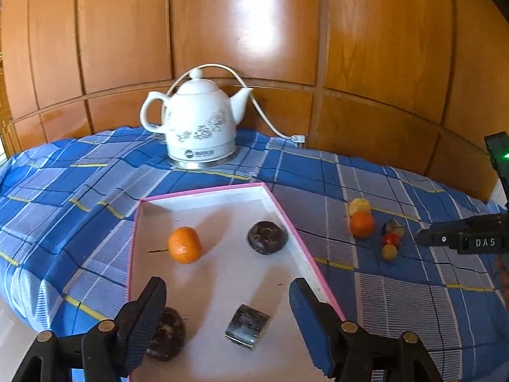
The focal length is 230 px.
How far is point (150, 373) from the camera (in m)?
0.161
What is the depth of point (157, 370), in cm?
16.4
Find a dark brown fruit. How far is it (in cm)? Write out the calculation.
Position in the image: (266, 236)
Endpoints: (252, 226), (279, 249)
Span in the image = sqrt((279 - 252)**2 + (249 - 226)**2) = 35 px
True span ~ 4.2 cm
Depth = focal length * true span / span in the image = 230 * 4.2 / 35 = 27.6 cm
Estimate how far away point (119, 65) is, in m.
0.527
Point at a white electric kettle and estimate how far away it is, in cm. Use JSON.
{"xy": [201, 120], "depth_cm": 38.9}
